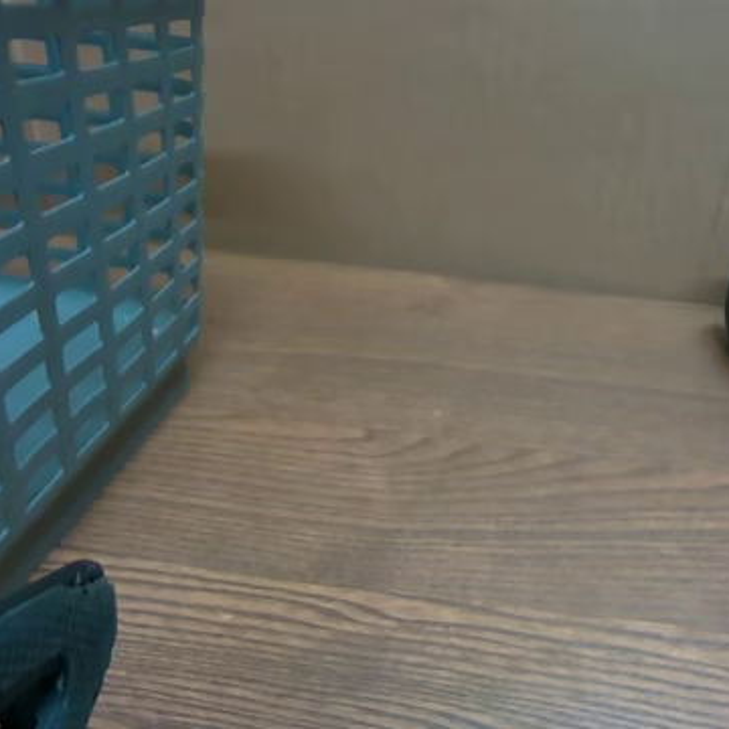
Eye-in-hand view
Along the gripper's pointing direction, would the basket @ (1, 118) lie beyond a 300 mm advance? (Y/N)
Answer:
N.
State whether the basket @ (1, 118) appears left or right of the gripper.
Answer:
left
